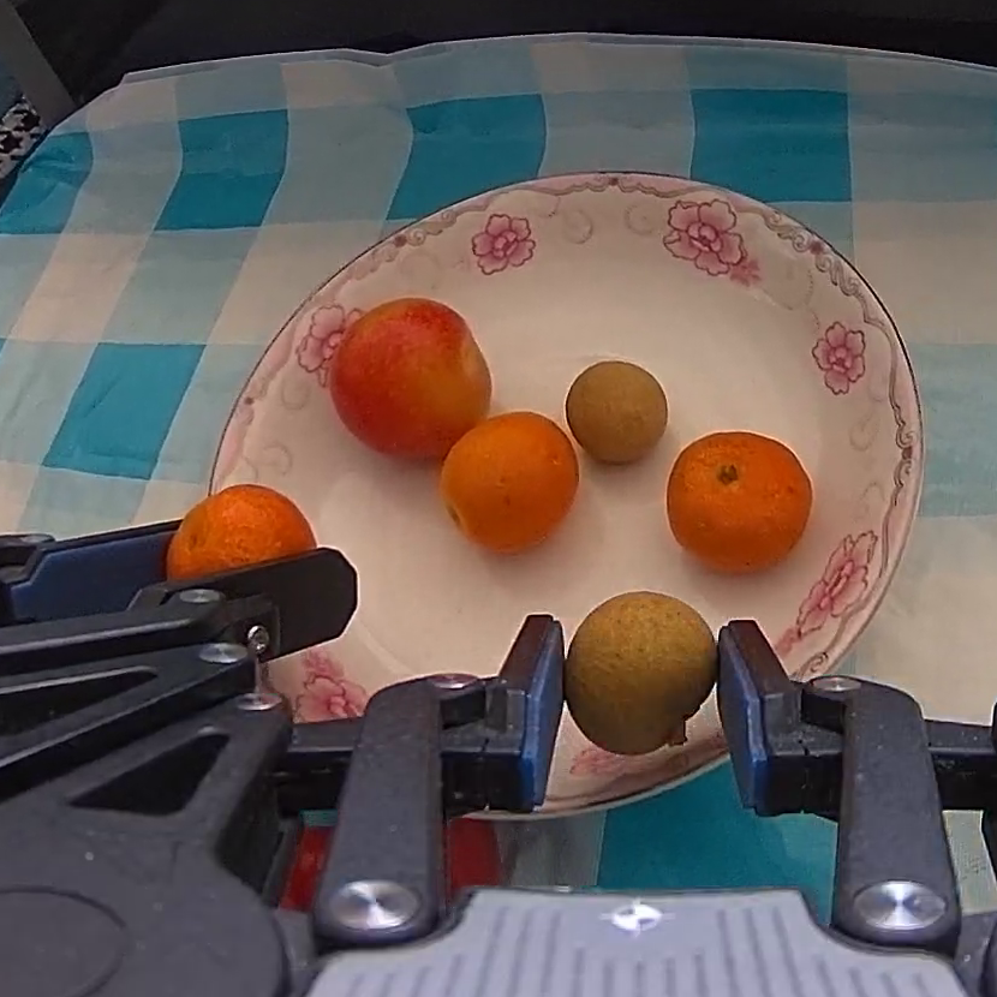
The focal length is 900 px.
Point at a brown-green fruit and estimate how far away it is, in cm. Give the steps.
Location: (615, 403)
Opposite edges: (580, 374), (652, 446)
Apparent size = √((652 − 580)² + (446 − 374)²) = 102 px
Physical size ≈ 2.6 cm
Depth = focal length × physical size / apparent size = 900 × 2.6 / 102 = 22.9 cm
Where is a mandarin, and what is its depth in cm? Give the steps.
Location: (735, 489)
Opposite edges: (667, 502), (811, 502)
Apparent size = 811 − 667 = 144 px
Physical size ≈ 3.3 cm
Depth = focal length × physical size / apparent size = 900 × 3.3 / 144 = 20.6 cm
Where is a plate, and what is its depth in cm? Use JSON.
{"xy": [696, 284], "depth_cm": 25.6}
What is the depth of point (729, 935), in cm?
5.5
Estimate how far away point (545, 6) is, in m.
0.289
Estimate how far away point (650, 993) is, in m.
0.049
